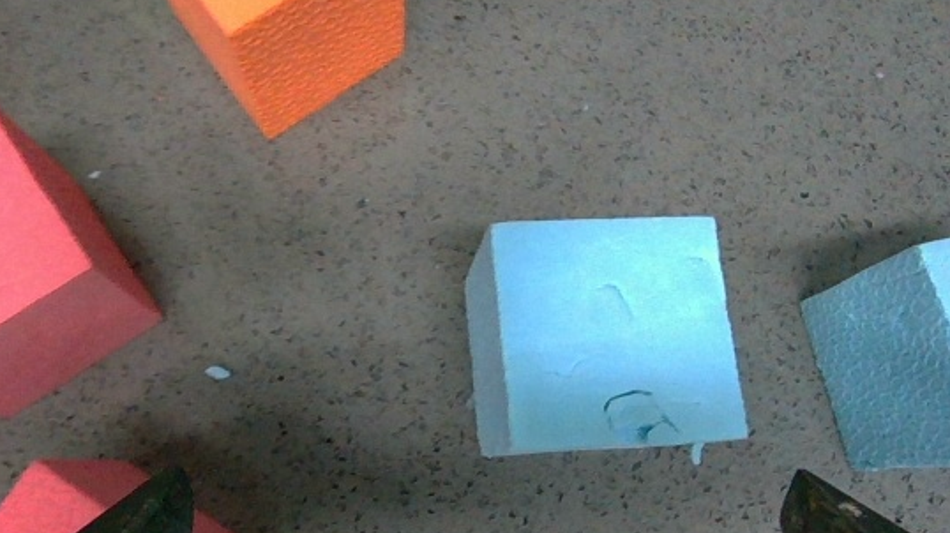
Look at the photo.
How far are the pincers' tips from the blue block at (599, 327)?
8.8 centimetres

